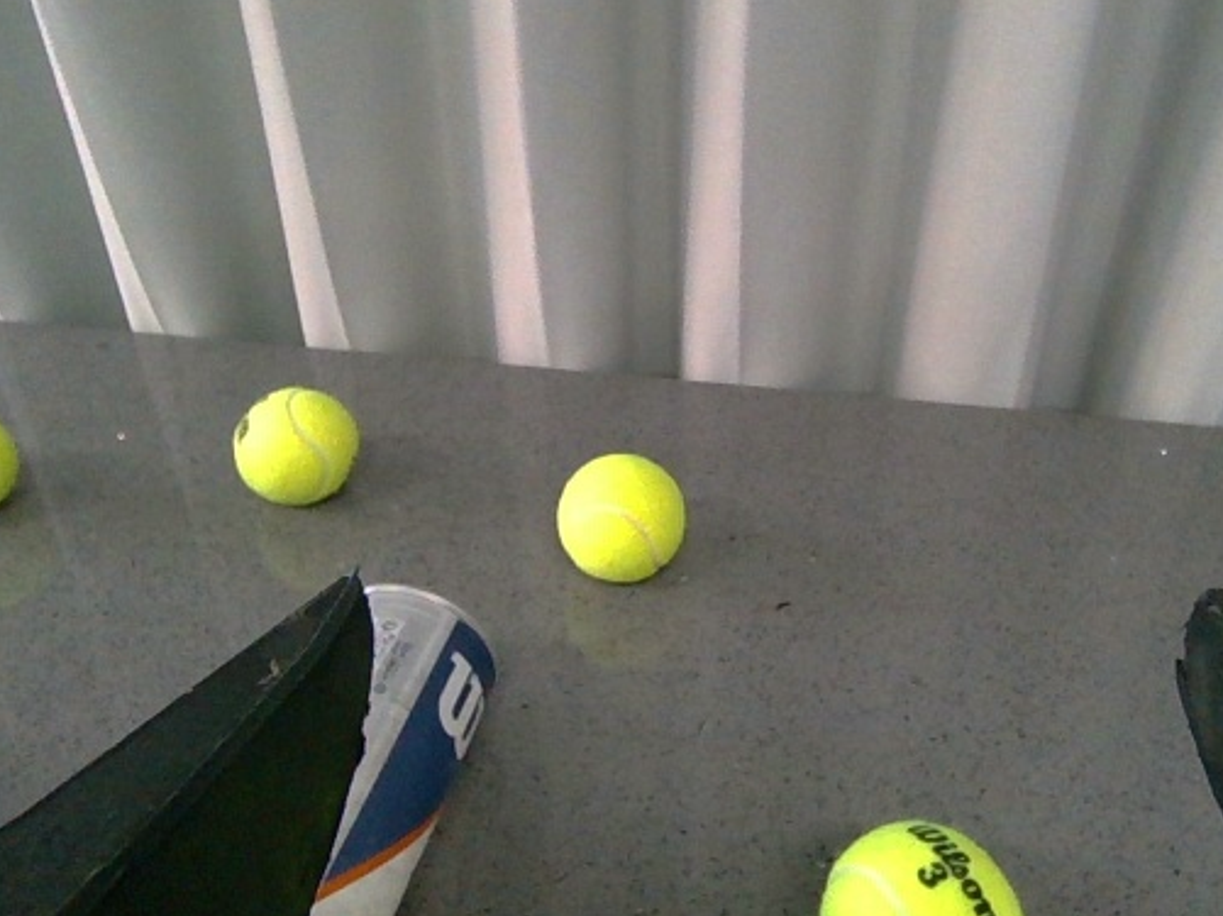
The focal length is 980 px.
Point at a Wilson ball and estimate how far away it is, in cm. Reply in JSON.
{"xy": [923, 902], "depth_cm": 29.6}
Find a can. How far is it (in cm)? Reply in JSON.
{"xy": [401, 770], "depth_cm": 33.8}
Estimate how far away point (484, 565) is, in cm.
53.2
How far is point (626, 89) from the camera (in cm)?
62.9
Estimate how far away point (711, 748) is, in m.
0.429
